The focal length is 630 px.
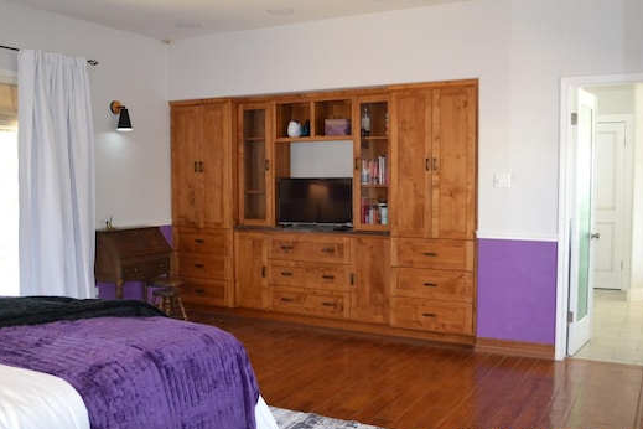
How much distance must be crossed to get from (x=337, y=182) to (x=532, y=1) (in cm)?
216

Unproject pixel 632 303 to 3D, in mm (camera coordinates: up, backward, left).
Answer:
(-979, -6922, -3438)

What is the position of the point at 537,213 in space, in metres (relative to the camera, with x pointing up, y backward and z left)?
(0.00, -4.70, -1.62)

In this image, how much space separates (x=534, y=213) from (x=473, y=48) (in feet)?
4.43

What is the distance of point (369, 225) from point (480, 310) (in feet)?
3.86

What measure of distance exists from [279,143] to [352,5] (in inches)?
59.4

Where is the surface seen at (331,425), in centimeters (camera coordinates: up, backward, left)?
(-114, -338, -5)

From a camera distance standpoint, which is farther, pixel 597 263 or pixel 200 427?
pixel 597 263

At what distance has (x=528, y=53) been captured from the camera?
15.3 ft

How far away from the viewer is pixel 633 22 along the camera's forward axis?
435 centimetres

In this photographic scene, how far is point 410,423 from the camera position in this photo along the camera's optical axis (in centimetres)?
344

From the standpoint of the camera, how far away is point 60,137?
5.06 m

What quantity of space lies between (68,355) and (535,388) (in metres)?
2.92

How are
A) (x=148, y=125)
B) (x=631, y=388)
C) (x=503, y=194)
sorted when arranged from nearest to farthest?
(x=631, y=388) → (x=503, y=194) → (x=148, y=125)

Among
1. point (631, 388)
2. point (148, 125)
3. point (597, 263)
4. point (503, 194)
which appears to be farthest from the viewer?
point (597, 263)

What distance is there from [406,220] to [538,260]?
1067 mm

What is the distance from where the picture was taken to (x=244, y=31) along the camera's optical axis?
19.3 ft

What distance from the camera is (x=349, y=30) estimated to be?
534 centimetres

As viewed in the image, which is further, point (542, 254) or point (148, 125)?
point (148, 125)

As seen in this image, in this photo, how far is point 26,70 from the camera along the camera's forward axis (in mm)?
4860

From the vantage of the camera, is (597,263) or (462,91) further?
(597,263)

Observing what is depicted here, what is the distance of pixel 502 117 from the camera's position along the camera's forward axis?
4770 millimetres

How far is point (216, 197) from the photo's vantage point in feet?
20.0
